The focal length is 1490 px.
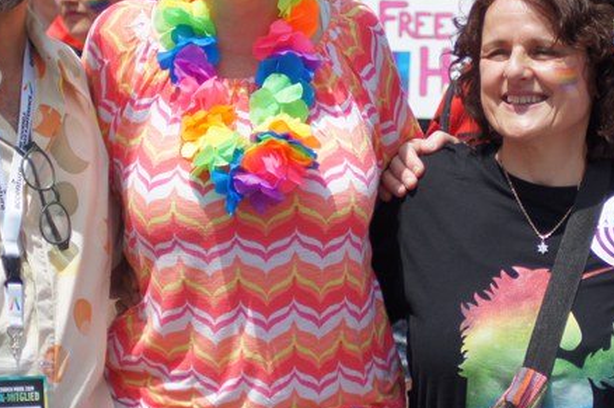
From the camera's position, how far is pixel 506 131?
10.6 feet

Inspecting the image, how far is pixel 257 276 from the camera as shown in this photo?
3.26 m

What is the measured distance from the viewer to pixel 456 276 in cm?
322

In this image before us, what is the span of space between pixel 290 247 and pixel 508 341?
1.70 feet

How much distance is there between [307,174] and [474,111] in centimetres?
43

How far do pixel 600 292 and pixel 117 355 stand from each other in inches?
42.1

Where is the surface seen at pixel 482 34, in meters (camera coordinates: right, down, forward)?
(0.40, -0.38, 3.35)

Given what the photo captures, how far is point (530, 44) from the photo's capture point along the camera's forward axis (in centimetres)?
324

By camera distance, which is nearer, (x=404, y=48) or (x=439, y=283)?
(x=439, y=283)

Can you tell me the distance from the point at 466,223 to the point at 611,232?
320 mm

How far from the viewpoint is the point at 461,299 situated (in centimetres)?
320

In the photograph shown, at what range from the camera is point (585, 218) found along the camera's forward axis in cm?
317

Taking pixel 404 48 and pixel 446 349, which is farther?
pixel 404 48

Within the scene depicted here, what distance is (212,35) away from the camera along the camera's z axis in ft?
11.3

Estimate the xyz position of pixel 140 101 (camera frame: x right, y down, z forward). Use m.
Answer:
(-0.37, -0.23, 3.40)

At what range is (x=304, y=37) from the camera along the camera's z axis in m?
3.41

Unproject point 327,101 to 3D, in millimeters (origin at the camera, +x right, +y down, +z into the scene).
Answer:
(47, -236, 3439)

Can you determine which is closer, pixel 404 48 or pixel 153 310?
pixel 153 310

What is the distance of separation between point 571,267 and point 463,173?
0.37m

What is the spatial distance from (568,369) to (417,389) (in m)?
0.35

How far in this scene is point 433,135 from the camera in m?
3.48
